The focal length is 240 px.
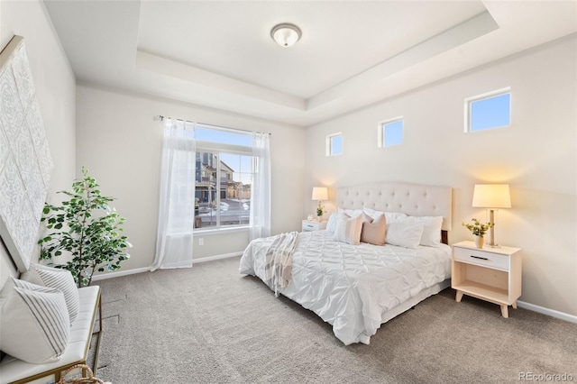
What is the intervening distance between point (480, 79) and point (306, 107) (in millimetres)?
2558

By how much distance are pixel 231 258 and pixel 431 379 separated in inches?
138

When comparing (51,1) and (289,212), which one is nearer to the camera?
(51,1)

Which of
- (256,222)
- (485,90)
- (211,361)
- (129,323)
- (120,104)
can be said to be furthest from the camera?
(256,222)

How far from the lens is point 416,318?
2391 mm

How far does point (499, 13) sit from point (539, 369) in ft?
9.19

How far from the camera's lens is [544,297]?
8.23 ft

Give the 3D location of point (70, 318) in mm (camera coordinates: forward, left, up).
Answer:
(1502, 1343, -781)

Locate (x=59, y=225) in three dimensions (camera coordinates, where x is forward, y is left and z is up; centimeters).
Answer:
(192, 180, -27)

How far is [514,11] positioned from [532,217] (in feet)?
6.54

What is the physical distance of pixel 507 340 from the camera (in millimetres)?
2053

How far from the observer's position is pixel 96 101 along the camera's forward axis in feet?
11.1

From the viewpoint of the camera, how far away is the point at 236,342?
2027 mm

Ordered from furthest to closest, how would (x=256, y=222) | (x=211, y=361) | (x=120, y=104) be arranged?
(x=256, y=222) > (x=120, y=104) > (x=211, y=361)

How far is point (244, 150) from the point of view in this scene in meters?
4.81

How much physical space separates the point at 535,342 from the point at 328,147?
4012 millimetres

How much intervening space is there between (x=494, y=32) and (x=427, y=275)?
247 centimetres

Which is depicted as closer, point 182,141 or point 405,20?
point 405,20

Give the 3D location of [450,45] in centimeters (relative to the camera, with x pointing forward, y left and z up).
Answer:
(257, -171, 155)

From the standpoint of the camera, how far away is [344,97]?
12.7ft

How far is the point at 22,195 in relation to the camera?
148 centimetres

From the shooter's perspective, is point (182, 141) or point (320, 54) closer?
point (320, 54)

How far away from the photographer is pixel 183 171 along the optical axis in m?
3.99
